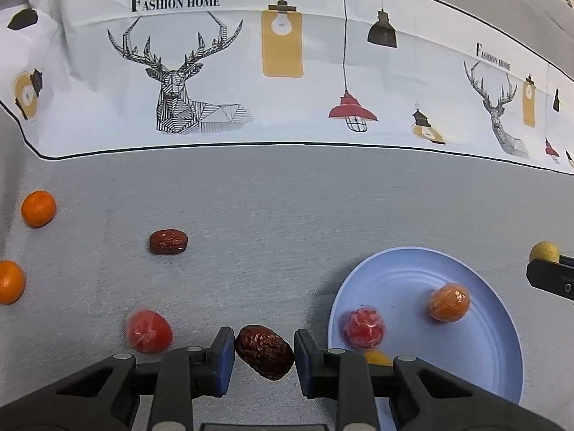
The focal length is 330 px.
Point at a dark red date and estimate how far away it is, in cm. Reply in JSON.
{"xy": [265, 351], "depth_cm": 14.7}
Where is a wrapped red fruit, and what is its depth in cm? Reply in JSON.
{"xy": [148, 331], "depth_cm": 21.3}
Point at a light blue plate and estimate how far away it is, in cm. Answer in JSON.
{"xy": [489, 350], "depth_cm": 25.4}
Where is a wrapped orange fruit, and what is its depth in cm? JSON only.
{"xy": [448, 303], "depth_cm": 25.3}
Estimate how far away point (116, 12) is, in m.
0.324
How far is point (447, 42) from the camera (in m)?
0.436
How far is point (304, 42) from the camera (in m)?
0.410
